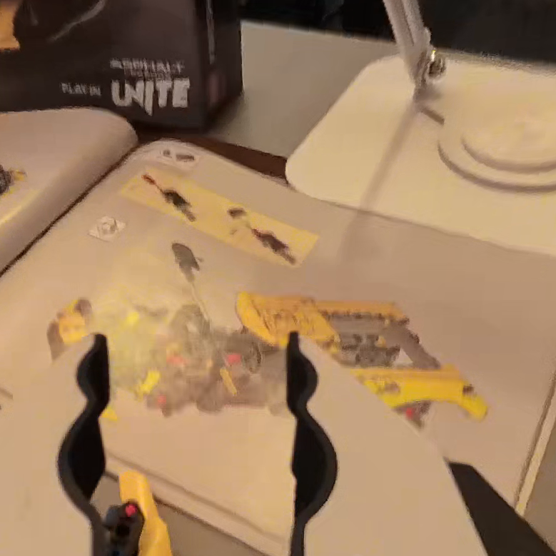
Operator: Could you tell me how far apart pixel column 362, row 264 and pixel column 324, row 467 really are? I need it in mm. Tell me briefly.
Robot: Around 213 millimetres, point to point.
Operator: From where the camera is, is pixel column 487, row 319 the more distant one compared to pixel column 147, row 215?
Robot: no
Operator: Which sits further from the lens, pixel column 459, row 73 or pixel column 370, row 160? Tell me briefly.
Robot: Pixel column 459, row 73 is further away.
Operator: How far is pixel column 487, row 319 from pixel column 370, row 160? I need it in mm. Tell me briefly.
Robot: That's roughly 130 millimetres.
